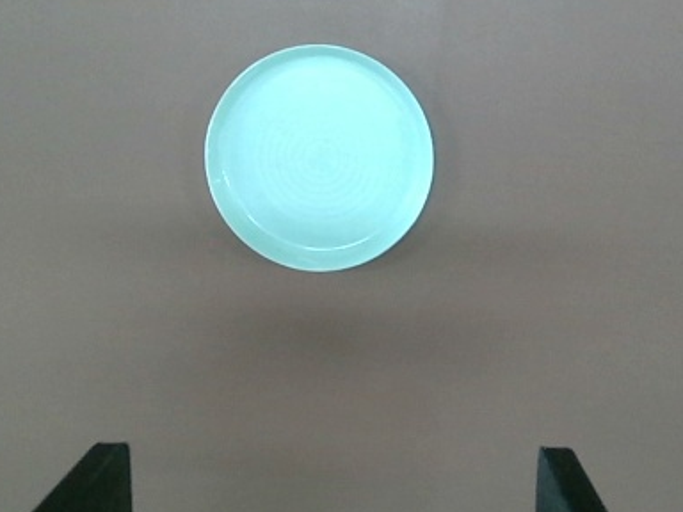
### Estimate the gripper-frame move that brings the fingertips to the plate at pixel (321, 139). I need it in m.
left by 0.038 / up by 0.077 / forward by 0.414

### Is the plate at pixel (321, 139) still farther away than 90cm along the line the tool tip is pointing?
no

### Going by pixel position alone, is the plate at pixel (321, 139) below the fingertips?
no

